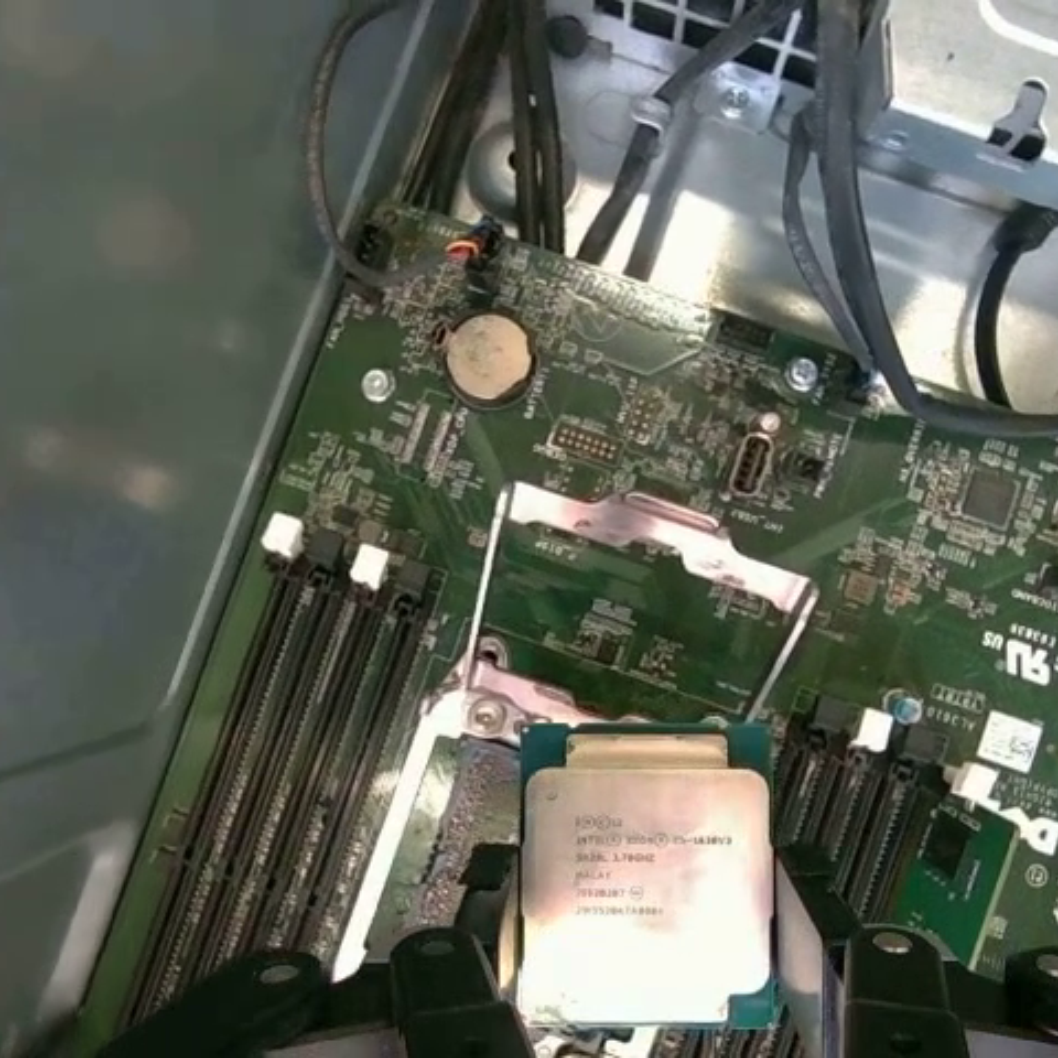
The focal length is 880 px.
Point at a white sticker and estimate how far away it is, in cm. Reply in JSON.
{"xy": [1015, 739], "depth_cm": 20.4}
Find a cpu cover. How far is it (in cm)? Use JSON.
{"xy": [651, 532], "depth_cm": 20.6}
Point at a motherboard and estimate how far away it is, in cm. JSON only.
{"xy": [893, 532], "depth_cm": 20.7}
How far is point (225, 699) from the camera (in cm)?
20.5
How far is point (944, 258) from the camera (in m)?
0.22
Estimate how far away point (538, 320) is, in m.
0.21
